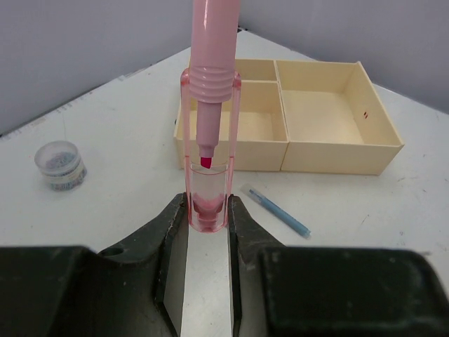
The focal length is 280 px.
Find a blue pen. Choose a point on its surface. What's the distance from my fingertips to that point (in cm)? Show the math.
Where the fingertips would meet: pixel (209, 202), depth ≈ 14.9 cm
Blue pen: pixel (247, 189), depth ≈ 43.2 cm
Forward = object depth − fingertip depth = 43.2 − 14.9 = 28.3 cm
Right of the fingertips ≈ 4.9 cm
Down from the fingertips ≈ 1.2 cm
Straight-line distance = √(forward² + right² + down²) = √(28.3² + 4.9² + 1.2²) = 28.7 cm
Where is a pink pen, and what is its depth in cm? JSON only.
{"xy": [211, 81], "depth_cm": 11.5}
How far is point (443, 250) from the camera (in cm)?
37.6
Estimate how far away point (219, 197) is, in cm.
13.8
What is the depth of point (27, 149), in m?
0.473
